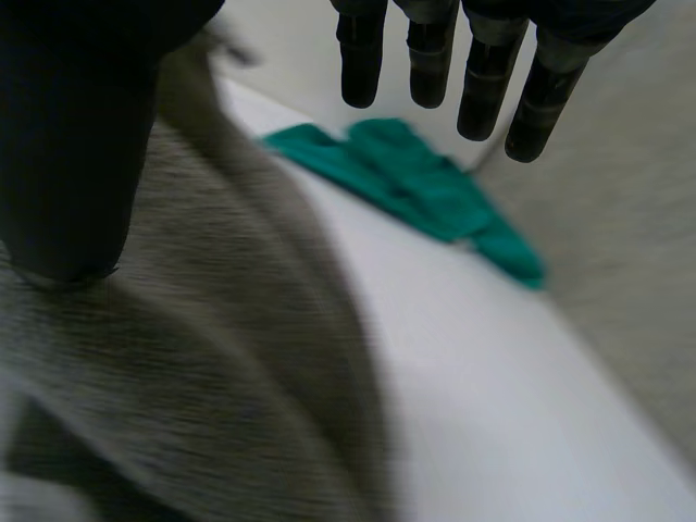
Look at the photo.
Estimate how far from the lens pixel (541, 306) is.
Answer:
58.7 cm.
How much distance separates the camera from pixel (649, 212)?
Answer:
55.6 cm.
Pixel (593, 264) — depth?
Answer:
60.4 cm.
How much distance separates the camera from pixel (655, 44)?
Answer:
61.9 cm.
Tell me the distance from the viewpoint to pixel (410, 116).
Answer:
76.5 cm.
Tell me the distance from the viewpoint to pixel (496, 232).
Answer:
62.0 cm.
